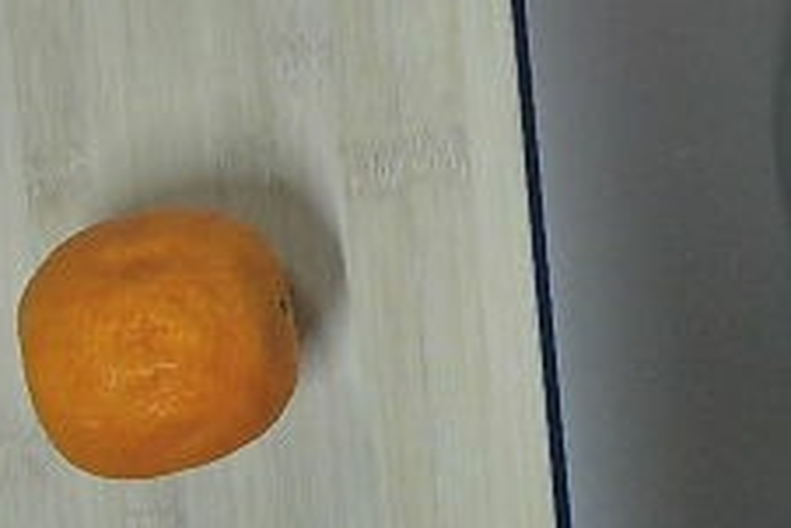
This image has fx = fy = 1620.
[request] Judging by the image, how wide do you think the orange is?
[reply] 7.3 centimetres
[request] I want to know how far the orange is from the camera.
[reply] 43.5 centimetres
